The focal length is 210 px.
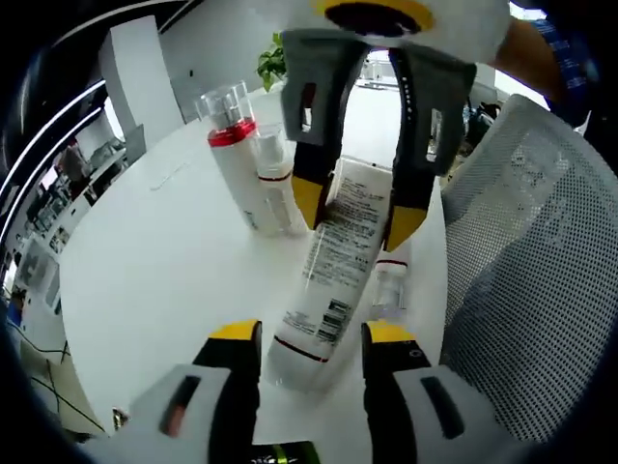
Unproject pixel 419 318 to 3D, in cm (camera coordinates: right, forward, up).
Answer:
(9.2, 14.7, -7.4)

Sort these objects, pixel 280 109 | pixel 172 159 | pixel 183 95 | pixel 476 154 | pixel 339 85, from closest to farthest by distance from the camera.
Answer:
pixel 339 85, pixel 476 154, pixel 172 159, pixel 280 109, pixel 183 95

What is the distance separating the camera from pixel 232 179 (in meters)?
0.165

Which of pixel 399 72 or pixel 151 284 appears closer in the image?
pixel 399 72

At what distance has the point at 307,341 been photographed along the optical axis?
11.4cm

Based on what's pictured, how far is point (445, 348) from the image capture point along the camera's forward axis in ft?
0.445

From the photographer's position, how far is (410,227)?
110mm

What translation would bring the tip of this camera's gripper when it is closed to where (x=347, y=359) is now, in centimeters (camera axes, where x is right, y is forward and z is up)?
(3.0, 1.1, -4.8)

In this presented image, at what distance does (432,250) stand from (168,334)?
295 millimetres

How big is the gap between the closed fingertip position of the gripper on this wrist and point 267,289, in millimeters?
73

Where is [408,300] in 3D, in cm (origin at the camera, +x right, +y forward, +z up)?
(8.6, 16.0, -6.0)

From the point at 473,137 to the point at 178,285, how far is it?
5.925 feet

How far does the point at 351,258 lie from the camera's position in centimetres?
12.4

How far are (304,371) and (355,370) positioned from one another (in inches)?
1.70

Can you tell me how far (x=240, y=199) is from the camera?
7.24 inches

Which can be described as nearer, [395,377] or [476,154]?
[395,377]

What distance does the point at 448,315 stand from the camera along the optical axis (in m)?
0.156

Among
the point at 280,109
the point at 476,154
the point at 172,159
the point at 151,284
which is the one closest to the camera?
the point at 476,154

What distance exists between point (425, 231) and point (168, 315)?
305mm

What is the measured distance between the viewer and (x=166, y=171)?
0.443 metres

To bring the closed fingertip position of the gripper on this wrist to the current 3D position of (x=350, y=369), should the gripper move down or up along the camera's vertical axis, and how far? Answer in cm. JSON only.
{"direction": "down", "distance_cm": 5.5}

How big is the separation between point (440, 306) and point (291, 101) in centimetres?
19.3

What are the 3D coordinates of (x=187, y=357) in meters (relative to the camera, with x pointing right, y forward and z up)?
(-0.119, 0.141, -0.119)

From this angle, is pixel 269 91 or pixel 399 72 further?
pixel 269 91

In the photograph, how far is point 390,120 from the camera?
1.488ft

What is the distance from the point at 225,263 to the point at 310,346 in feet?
0.468

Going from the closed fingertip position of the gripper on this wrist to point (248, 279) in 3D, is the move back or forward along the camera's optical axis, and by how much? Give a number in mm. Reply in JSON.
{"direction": "forward", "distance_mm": 71}
